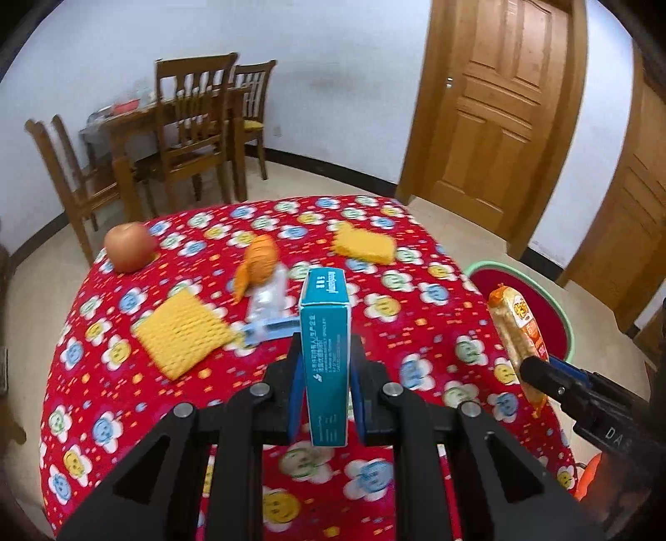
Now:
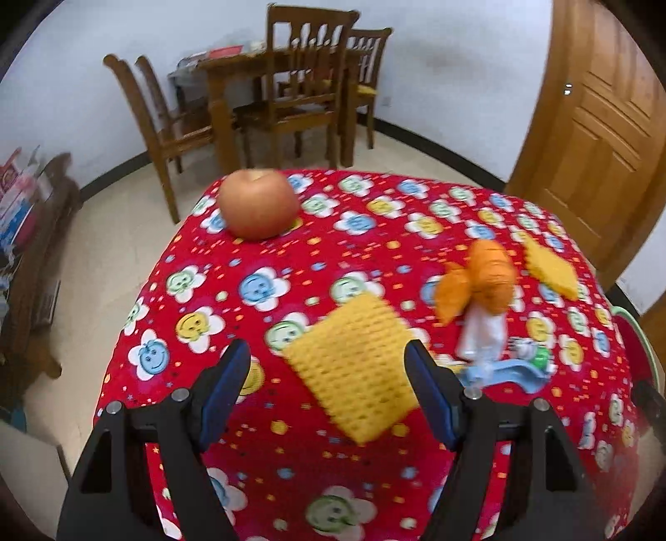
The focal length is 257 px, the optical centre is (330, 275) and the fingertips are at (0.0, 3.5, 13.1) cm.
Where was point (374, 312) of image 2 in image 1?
[188, 302]
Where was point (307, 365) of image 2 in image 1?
[146, 337]
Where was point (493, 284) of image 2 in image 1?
[251, 264]
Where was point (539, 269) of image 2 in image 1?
[343, 247]
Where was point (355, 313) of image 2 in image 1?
[175, 304]
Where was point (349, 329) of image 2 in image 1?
[170, 313]
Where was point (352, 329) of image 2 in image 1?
[171, 313]
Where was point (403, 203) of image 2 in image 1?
[231, 225]
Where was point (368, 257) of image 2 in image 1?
[195, 269]
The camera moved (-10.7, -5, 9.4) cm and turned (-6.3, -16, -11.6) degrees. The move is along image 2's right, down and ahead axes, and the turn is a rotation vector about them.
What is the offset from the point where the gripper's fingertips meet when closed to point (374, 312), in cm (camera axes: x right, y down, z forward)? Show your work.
Same point in image 1: (188, 302)
Lens distortion: too large to triangulate
Depth ≈ 16.4 cm
Right of the camera = (x − centre x) × depth / focal length = (374 − 330) × 16.4 / 257 = 2.8 cm
Down from the camera = (y − centre y) × depth / focal length = (312 − 275) × 16.4 / 257 = 2.4 cm
From the fingertips = (right, down, depth) − fingertips = (2.8, 2.4, 16.4) − (0.0, 3.5, 13.1) = (2.8, -1.1, 3.3) cm
Between the fingers? no
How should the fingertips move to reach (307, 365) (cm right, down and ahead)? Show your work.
Same point in image 1: (146, 337)
Lens distortion: significant, but it mostly cancels in the depth
Without the rotation = (146, 337) rotated by (6.3, 16, 11.6) degrees = (235, 276)
Disparity in y = 276 − 365 = -89 px
Pixels from centre = 276 − 275 = 1 px
Depth = (focal length × move down − pixels from centre × move ahead) / disparity = (257 × (-5) − 1 × 9.4) / (-89) = (-1285 − 9.4) / (-89) = -1294.4 / (-89) = 14.5 cm
Right of the camera ≈ -1.3 cm
Down from the camera ≈ 5.3 cm
From the fingertips = (right, down, depth) − fingertips = (-1.3, 5.3, 14.5) − (0.0, 3.5, 13.1) = (-1.3, 1.8, 1.4) cm
Between the fingers? no
